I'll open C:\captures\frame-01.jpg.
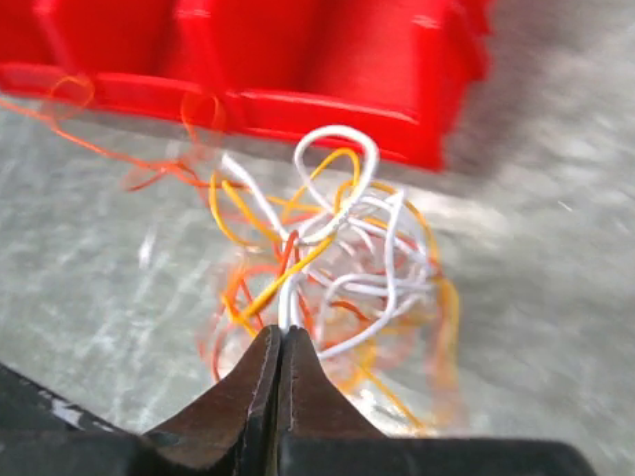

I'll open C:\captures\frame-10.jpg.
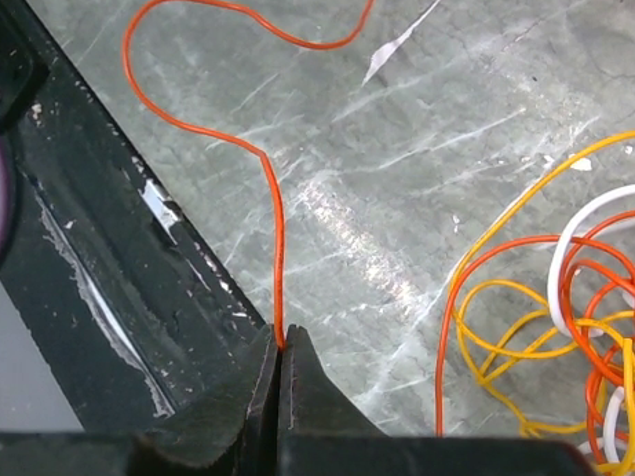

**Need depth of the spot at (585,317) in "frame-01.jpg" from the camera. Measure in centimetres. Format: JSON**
{"result_cm": 22.4}

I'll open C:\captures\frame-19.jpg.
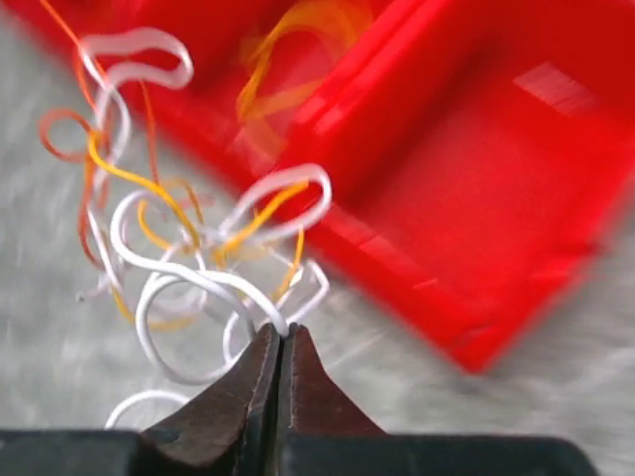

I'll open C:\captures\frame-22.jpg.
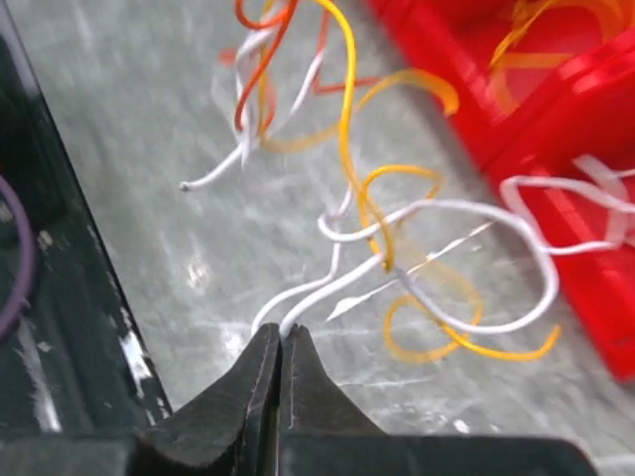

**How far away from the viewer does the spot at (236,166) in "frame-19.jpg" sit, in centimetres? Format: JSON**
{"result_cm": 27.7}

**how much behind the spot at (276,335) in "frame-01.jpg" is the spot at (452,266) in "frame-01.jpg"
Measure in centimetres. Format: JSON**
{"result_cm": 12.2}

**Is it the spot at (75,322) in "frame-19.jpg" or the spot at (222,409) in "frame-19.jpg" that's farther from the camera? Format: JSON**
{"result": "spot at (75,322) in \"frame-19.jpg\""}

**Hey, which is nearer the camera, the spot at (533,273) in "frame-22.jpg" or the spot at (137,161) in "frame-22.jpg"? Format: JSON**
{"result": "spot at (533,273) in \"frame-22.jpg\""}

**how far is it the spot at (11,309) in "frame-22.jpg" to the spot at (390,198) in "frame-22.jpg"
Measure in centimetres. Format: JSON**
{"result_cm": 24.7}

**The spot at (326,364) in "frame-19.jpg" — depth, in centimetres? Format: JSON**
{"result_cm": 28.1}

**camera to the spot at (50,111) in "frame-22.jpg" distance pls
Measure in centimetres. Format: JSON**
{"result_cm": 40.7}

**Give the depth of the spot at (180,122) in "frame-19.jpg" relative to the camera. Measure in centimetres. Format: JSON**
{"result_cm": 29.0}

